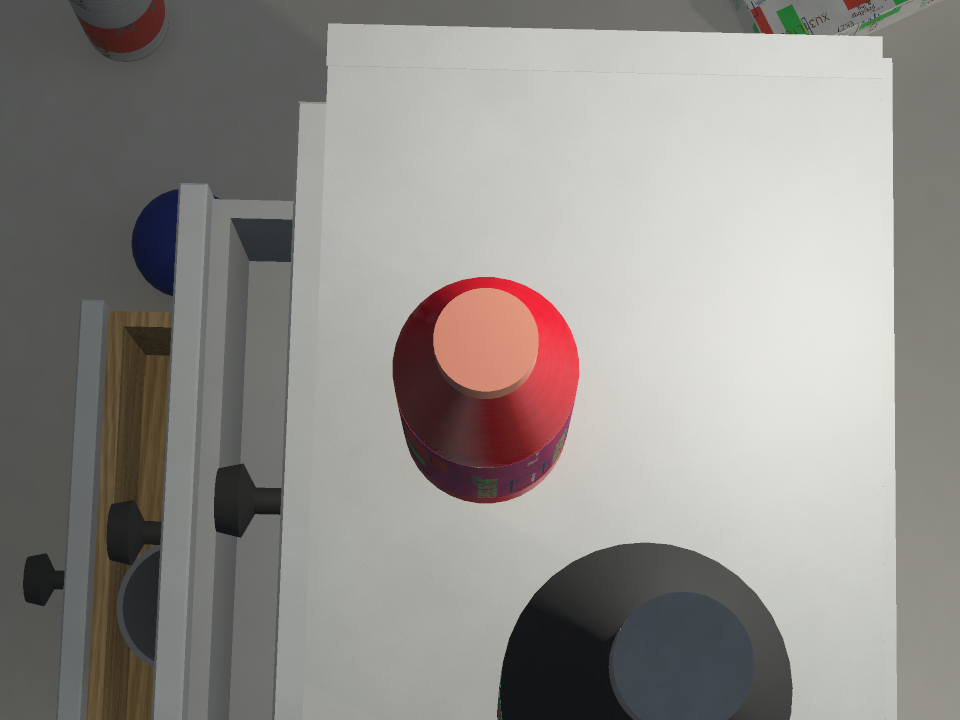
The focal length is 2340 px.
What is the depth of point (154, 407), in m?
1.29
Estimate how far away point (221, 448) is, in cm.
97.2
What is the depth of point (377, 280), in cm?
81.9
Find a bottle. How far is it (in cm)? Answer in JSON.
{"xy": [485, 388], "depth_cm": 66.2}
